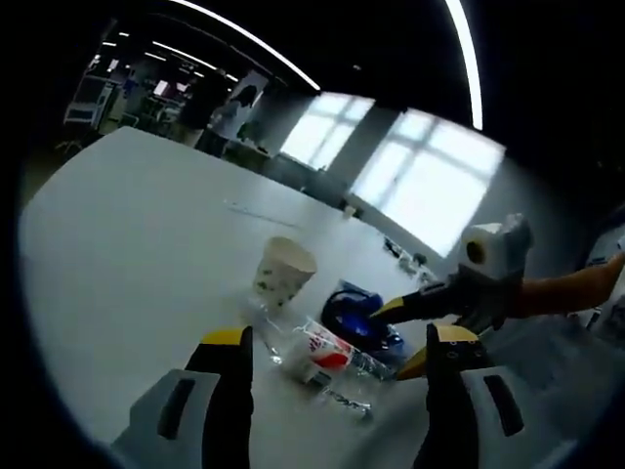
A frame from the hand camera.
Q1. Can you tell how far the cup near (283, 273) is from the camera, in m?
A1. 0.2

Q2. Tell me the distance from the viewpoint to the blue packet near (357, 313). In m, please.
A2. 0.3

Q3. How much more depth does pixel (407, 235) have than pixel (403, 347), in m?
A3. 2.2

Q4. For my depth test, please say which of the bottle near (326, 355) and pixel (441, 186) is the farther object.
A4. pixel (441, 186)

Q5. How far apart, point to point, are the bottle near (326, 355) and the cup near (283, 273), in m?
A5. 0.1

Q6. What depth would a depth sensor at the camera report for pixel (414, 121), in m?
A6. 2.6

Q7. What's the camera depth reading for pixel (312, 185), in m?
A7. 2.5

